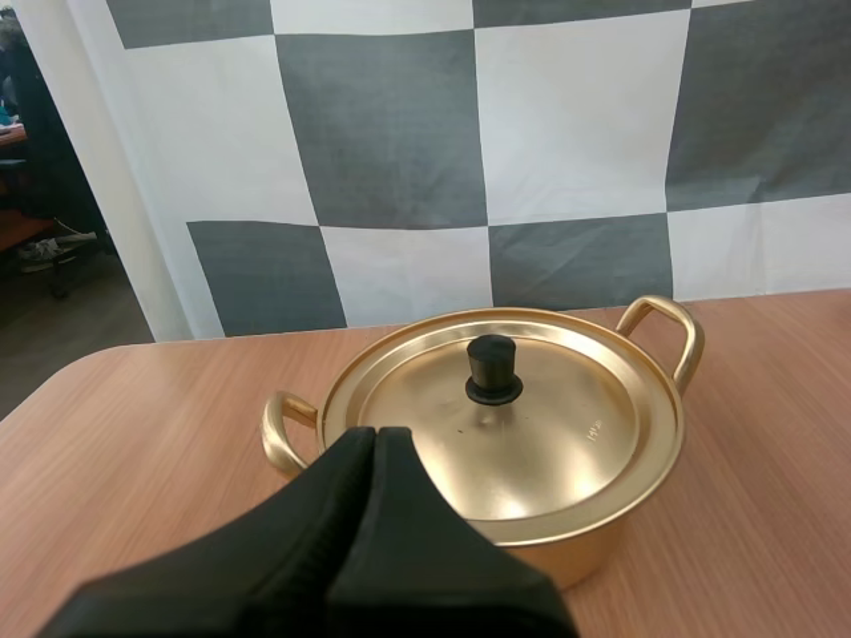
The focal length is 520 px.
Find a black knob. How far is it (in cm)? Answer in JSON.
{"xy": [491, 370], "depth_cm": 23.5}
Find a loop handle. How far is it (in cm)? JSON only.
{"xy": [665, 331], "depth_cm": 41.2}
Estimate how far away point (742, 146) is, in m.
0.418
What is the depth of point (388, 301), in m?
0.503
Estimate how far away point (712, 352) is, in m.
0.380
